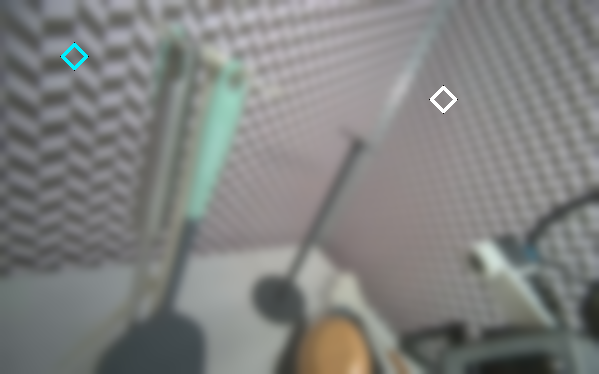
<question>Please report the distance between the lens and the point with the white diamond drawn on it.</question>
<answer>approx. 0.628 metres</answer>
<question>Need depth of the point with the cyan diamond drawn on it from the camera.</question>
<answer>approx. 0.269 metres</answer>
